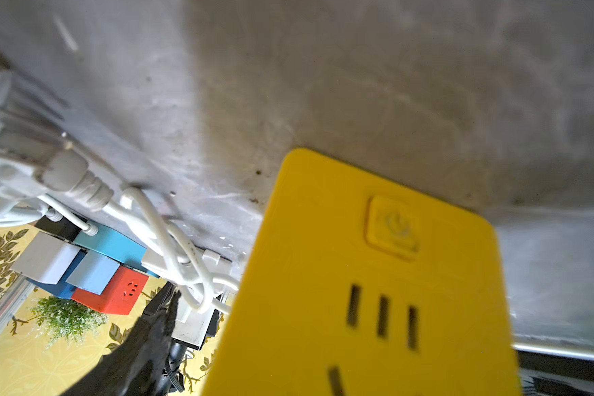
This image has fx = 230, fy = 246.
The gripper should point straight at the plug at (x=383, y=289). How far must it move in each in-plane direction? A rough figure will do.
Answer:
2 cm to the right / 5 cm up
